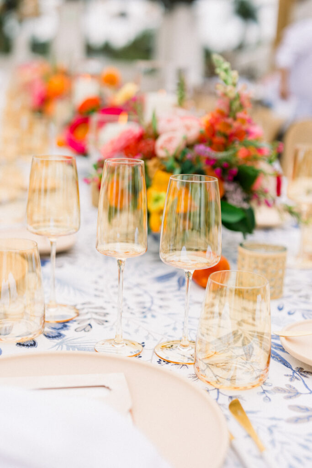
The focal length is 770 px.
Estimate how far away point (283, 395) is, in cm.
89.6
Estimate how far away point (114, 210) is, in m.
0.950
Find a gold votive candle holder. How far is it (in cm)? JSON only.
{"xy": [264, 263], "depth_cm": 114.9}
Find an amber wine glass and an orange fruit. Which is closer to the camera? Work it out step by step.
Amber wine glass: pixel (121, 232), depth: about 96.9 cm
Orange fruit: pixel (208, 272), depth: about 116.7 cm
Comparison: 96.9 < 116.7
Closer to the camera: amber wine glass
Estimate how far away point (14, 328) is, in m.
0.925
